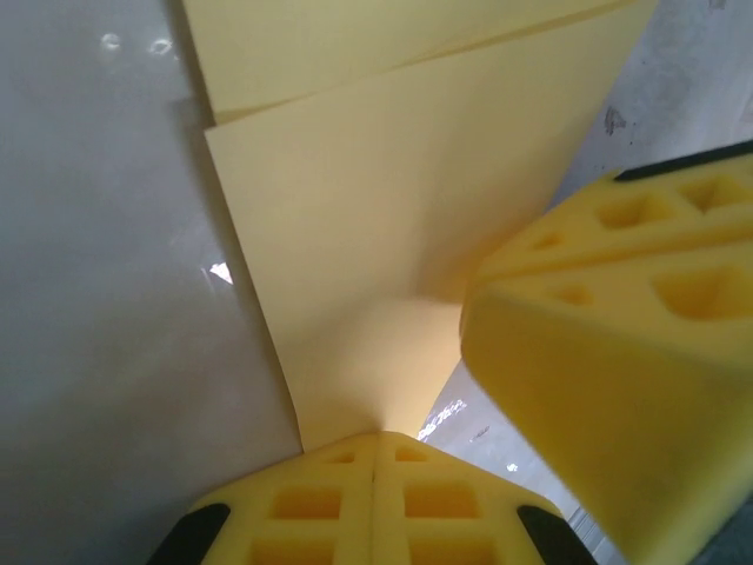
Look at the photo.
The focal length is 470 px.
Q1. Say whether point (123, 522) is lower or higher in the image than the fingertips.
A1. lower

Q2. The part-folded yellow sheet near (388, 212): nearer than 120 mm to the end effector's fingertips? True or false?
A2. true

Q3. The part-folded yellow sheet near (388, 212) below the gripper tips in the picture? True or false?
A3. false

